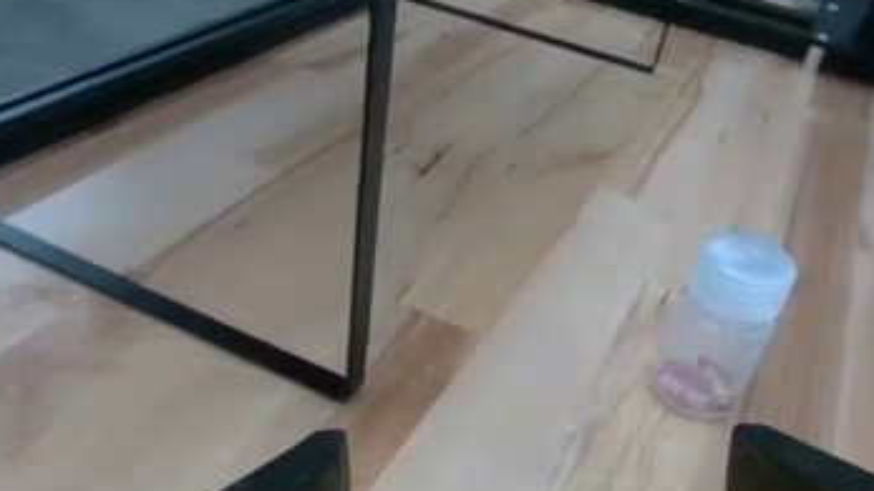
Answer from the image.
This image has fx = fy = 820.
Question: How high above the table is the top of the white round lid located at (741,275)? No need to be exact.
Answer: approximately 61 millimeters

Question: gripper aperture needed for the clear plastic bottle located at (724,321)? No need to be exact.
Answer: approximately 35 millimeters

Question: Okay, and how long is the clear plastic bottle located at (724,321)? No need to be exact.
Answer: approximately 68 millimeters

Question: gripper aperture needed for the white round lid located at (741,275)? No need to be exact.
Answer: approximately 32 millimeters

